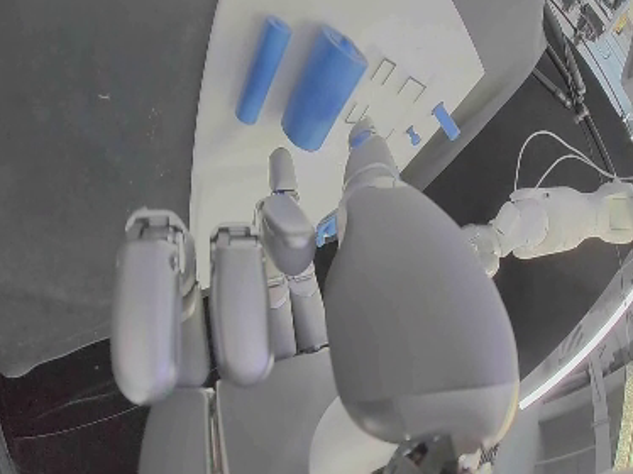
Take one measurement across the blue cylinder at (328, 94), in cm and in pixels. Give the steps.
Physical span ≈ 2.9 cm
Edge pixels: (300, 79), (344, 104)
Apparent span = sqrt((344 - 300)^2 + (104 - 79)^2) = 51 px
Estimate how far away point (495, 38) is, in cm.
22.7
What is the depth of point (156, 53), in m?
0.077
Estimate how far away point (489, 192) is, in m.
0.629
